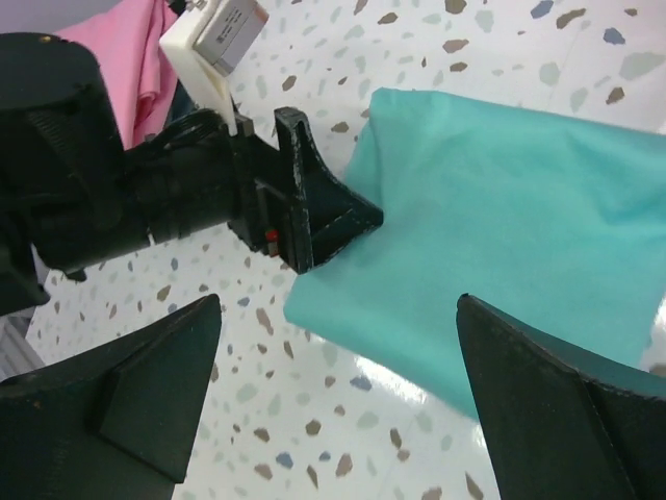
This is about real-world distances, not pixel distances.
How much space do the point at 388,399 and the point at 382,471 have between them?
5.3cm

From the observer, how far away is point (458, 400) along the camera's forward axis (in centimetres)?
28.4

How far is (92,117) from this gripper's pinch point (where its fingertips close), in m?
0.133

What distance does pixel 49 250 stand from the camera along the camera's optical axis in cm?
21.0

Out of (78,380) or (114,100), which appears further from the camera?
(114,100)

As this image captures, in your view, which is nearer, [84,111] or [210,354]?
[210,354]

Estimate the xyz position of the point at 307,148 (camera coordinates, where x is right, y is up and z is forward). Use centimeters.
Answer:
(-1.9, 6.1, 23.2)

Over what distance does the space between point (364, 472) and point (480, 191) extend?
231 mm

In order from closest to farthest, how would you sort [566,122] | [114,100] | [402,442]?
[566,122], [402,442], [114,100]

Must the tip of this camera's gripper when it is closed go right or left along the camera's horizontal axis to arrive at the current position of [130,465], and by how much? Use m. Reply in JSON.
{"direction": "left", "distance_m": 0.043}

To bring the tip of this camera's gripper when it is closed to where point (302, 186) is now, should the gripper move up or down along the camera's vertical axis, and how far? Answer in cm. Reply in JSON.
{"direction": "up", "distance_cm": 5.7}

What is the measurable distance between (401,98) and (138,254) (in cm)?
36.9

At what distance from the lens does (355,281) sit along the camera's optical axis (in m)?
0.335

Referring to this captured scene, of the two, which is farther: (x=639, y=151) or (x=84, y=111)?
(x=639, y=151)

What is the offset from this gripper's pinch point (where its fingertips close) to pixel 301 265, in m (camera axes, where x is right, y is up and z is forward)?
(-0.024, 0.012, 0.109)

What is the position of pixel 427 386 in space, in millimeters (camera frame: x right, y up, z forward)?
(63, -95, 299)

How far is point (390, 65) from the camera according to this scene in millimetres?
360

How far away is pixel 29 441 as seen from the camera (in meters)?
0.058

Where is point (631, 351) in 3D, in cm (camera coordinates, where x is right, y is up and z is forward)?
(17.3, -5.7, 24.1)

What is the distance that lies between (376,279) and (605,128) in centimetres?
18.7

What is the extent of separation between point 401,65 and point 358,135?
0.070 m

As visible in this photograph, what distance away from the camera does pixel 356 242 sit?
340 millimetres

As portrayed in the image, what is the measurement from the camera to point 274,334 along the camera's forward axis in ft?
1.243

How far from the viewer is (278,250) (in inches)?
10.65

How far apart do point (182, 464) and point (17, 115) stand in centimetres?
14.5

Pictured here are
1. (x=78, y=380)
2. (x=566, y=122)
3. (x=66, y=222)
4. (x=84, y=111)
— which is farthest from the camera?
(x=566, y=122)

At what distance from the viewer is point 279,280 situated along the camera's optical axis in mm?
386
